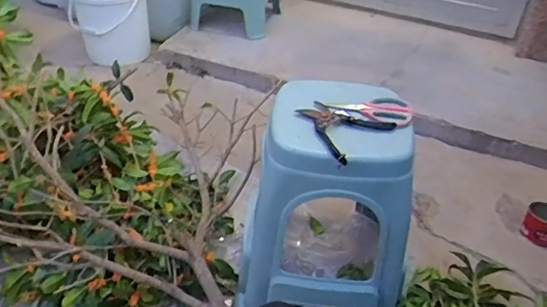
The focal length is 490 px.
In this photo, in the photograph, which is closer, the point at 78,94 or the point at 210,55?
the point at 78,94

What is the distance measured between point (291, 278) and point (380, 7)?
1.842m

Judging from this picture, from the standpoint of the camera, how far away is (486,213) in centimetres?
147.8

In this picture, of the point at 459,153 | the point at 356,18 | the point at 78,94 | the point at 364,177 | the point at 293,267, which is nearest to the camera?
the point at 364,177

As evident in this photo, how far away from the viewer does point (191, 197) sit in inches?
55.67

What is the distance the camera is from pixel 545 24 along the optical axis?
6.714 ft

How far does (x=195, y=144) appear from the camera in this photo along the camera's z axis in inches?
62.81

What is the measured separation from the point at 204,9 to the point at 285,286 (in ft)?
5.298

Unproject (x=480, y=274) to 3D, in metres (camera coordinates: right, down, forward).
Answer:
(0.505, 0.294, 1.190)

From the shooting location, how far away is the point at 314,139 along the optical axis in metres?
0.893

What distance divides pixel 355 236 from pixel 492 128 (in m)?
0.762

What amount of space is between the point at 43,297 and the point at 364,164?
0.816 meters

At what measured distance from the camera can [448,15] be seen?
7.648 ft

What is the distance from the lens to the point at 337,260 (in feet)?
4.181

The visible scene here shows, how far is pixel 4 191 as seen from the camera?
102.2 centimetres

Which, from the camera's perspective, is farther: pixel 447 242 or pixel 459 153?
pixel 459 153

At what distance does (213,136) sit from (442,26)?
139.2 cm

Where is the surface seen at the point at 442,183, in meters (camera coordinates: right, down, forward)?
(0.552, 0.099, 1.591)

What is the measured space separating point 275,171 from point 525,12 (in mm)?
1752

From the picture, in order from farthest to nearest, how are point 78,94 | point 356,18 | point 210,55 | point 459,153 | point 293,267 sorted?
point 356,18
point 210,55
point 459,153
point 78,94
point 293,267

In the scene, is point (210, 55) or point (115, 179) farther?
point (210, 55)

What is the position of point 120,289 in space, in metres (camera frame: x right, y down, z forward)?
(-0.344, 0.308, 1.100)

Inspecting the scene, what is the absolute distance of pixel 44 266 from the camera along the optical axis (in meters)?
1.142
